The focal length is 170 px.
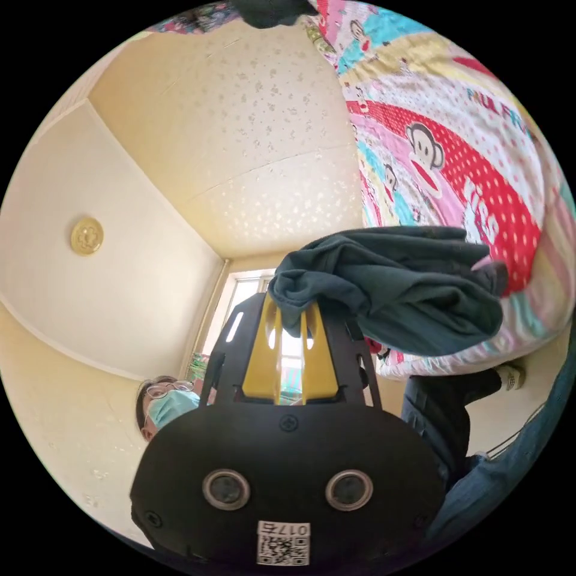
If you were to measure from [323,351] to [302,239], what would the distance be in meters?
2.174

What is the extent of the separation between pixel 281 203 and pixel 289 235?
0.481m

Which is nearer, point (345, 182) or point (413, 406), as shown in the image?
point (413, 406)

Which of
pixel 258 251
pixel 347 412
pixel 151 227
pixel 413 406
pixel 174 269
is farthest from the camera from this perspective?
pixel 258 251

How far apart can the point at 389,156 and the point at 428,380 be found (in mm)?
795

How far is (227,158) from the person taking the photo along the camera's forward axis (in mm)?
1230

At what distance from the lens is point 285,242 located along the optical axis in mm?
2205

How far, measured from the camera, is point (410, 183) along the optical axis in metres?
0.350

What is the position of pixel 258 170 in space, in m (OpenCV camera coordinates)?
(-0.287, -1.186, 1.341)

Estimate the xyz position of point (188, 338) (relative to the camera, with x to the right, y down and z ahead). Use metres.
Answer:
(-1.464, 0.635, 2.185)

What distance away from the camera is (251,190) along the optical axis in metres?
1.559

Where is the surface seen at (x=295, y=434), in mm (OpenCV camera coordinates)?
(2, 43, 41)

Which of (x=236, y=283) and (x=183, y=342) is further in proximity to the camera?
(x=236, y=283)

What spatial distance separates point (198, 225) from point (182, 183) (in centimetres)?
70.1

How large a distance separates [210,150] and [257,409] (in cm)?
192.2

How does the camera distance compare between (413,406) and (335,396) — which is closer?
(335,396)

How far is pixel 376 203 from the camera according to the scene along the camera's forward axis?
2.837 ft

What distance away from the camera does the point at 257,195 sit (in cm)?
160.7

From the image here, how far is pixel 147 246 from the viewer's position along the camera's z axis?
154.5cm

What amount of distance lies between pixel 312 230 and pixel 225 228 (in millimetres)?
1169

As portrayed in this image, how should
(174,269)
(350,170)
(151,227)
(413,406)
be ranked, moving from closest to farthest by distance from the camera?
(413,406) < (350,170) < (151,227) < (174,269)

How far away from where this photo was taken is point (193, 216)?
1955mm

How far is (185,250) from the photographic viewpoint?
2072 mm
